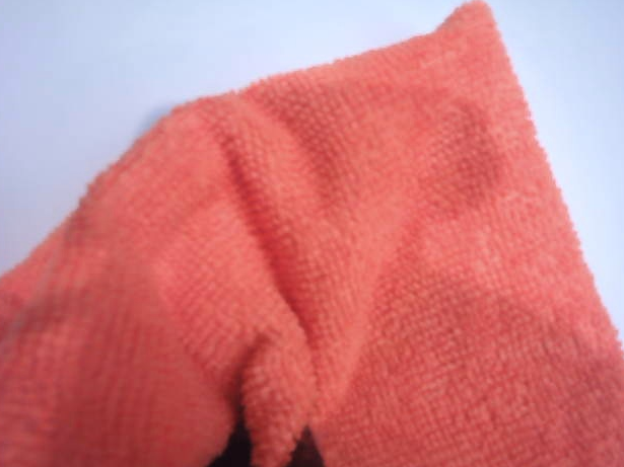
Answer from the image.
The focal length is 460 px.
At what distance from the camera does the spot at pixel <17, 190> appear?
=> It's roughly 11.2 cm from the lens.
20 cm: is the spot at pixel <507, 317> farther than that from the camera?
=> Nope
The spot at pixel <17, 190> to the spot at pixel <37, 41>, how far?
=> approx 3.7 cm
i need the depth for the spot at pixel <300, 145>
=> About 11.0 cm.
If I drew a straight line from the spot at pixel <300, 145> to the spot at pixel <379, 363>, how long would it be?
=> Straight line: 5.6 cm.
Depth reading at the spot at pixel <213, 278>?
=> About 10.0 cm from the camera.
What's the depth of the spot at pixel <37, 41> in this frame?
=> 11.4 cm, roughly.
